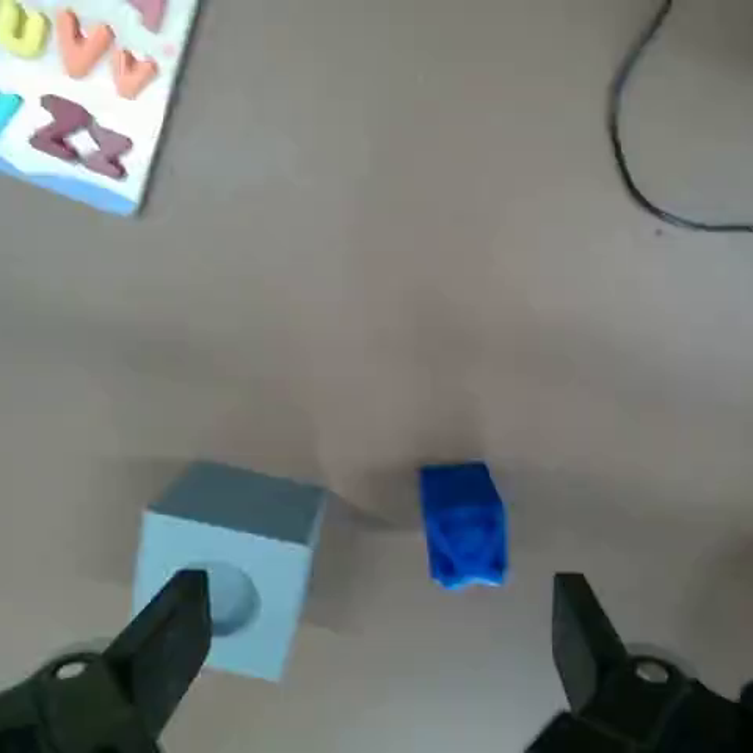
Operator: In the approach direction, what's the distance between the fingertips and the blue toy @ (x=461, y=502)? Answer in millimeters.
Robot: 197 millimetres.
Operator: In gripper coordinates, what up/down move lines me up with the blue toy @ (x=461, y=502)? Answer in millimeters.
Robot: Down: 43 millimetres.
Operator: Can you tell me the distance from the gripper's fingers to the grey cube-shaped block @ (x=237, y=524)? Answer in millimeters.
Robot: 203 millimetres.
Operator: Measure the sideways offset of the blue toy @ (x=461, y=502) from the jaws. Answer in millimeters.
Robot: Right: 31 millimetres.
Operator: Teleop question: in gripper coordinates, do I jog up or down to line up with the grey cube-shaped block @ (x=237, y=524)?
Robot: Down.
